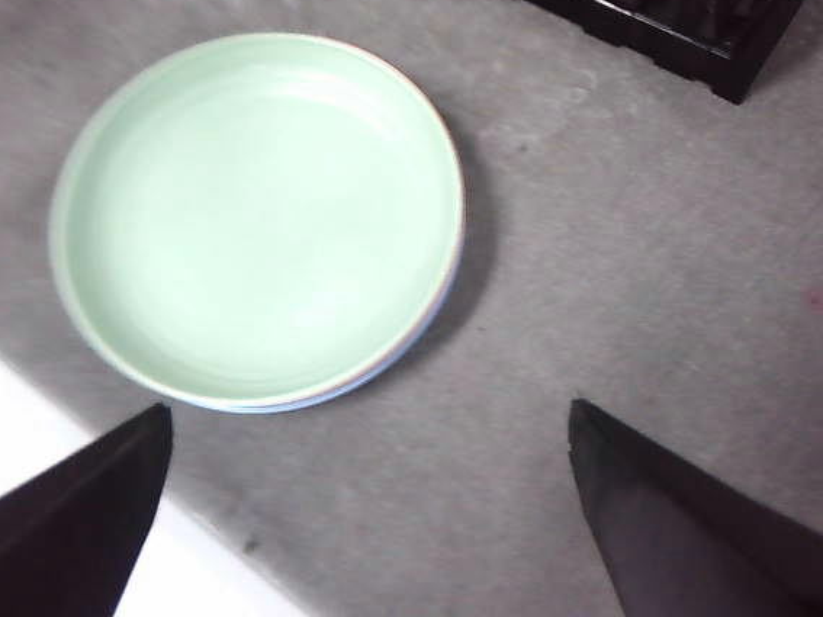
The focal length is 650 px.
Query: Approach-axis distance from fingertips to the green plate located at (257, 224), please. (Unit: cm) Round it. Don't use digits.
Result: Twenty-three centimetres
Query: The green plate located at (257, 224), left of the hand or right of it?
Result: Left
